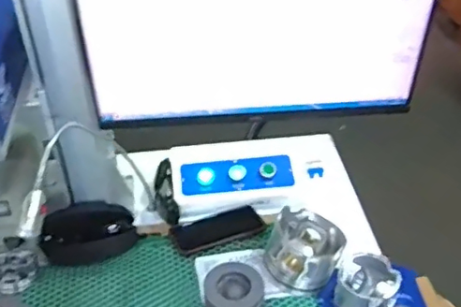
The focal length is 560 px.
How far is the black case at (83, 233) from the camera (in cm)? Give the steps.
Endpoints: (40, 247), (134, 218)
Physical span ≈ 17.2 cm
Span in pixels = √((134 - 40)² + (247 - 218)²) = 98 px
Depth = focal length × physical span / span in pixels = 560 × 17.2 / 98 = 98.3 cm
